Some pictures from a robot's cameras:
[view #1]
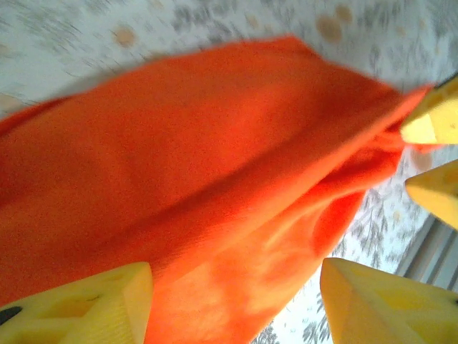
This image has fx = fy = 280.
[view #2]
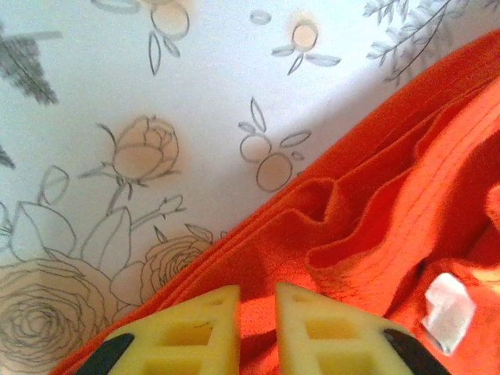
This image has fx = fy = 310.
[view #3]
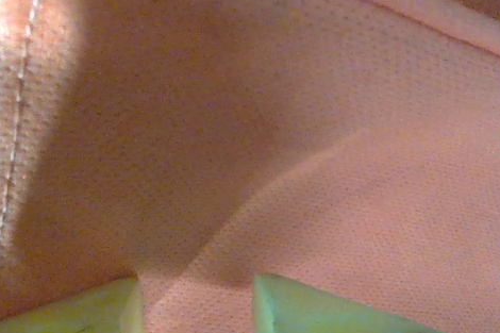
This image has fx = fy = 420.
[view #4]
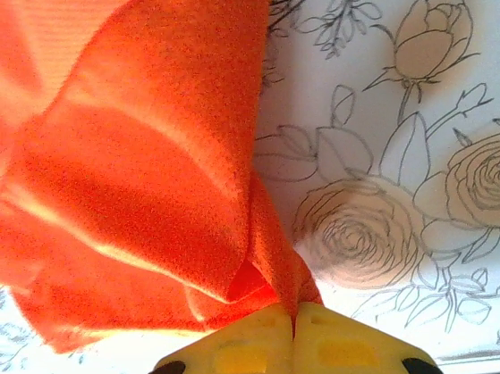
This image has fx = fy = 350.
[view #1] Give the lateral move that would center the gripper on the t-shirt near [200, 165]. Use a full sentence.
The left/right displacement of the t-shirt near [200, 165] relative to the tool tip is 0.023 meters to the left.
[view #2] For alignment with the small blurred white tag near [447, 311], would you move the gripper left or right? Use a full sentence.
Relative to the end effector, the small blurred white tag near [447, 311] falls on the right.
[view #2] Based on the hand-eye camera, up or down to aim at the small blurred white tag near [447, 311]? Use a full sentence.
For the fingers to point right at the small blurred white tag near [447, 311], the wrist-cam view says move down.
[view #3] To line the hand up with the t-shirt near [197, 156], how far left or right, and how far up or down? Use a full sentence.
The lateral and vertical move bringing the gripper in line with the t-shirt near [197, 156] is 0.000 meters to the left and 0.031 meters up.
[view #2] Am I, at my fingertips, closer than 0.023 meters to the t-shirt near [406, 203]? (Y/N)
N.
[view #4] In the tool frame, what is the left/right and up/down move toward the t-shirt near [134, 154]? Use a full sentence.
Aligning the claw with the t-shirt near [134, 154] in the gripper frame takes 0.047 meters to the left and 0.038 meters up.
